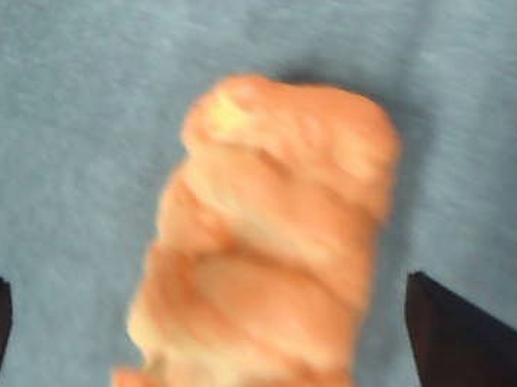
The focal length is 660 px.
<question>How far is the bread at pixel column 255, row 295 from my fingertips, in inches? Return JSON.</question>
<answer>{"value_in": 1.2}</answer>
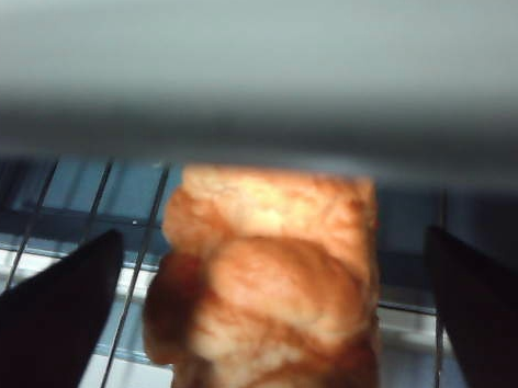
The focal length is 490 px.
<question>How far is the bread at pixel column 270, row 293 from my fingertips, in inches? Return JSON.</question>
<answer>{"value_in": 1.0}</answer>
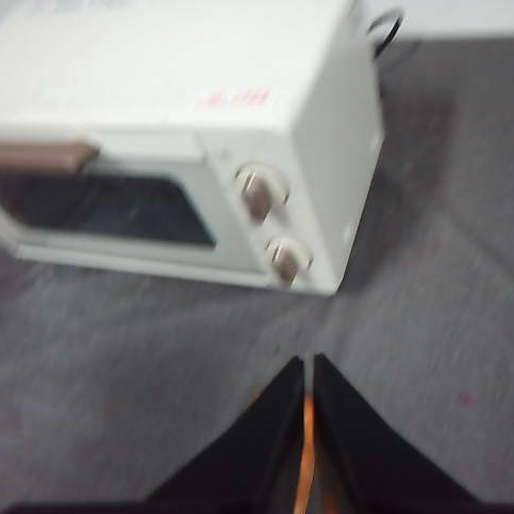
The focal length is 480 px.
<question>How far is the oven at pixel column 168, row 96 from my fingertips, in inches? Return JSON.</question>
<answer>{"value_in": 9.8}</answer>
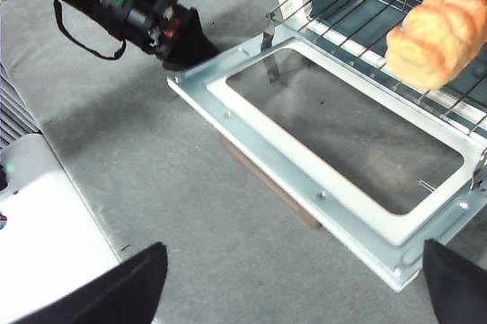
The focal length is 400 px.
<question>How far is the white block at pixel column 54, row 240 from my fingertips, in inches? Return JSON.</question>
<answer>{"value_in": 14.7}</answer>
